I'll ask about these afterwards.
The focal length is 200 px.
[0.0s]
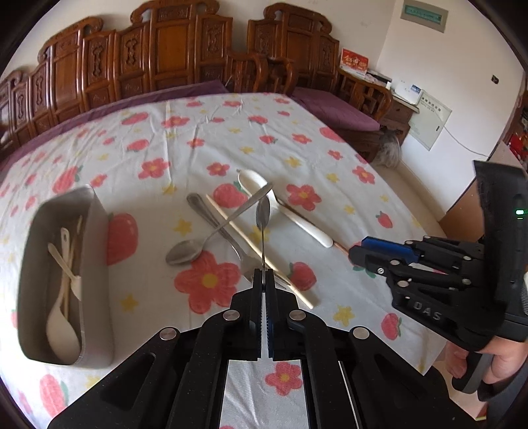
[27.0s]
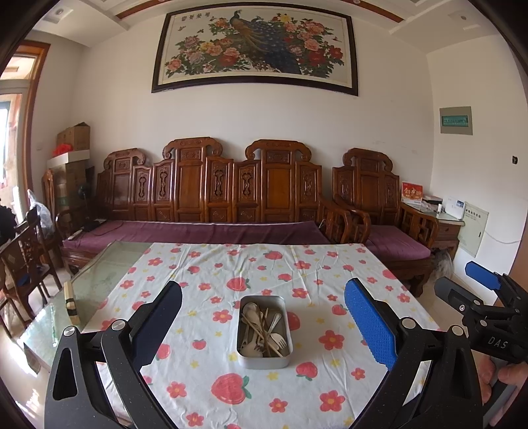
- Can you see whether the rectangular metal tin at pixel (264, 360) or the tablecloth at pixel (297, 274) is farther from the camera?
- The tablecloth
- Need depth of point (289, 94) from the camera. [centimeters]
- 139 centimeters
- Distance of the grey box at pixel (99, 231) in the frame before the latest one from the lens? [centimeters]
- 18 centimeters
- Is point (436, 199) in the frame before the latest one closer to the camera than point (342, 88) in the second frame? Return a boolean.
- True
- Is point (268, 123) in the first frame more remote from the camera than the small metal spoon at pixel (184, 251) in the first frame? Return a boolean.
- True
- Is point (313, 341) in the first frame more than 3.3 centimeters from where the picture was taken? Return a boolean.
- True
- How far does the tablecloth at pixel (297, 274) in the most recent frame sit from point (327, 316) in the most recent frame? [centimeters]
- 23 centimeters
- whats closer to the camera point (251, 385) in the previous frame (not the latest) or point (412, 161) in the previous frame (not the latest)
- Point (251, 385) in the previous frame (not the latest)
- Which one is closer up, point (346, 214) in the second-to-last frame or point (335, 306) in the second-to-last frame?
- Point (335, 306) in the second-to-last frame
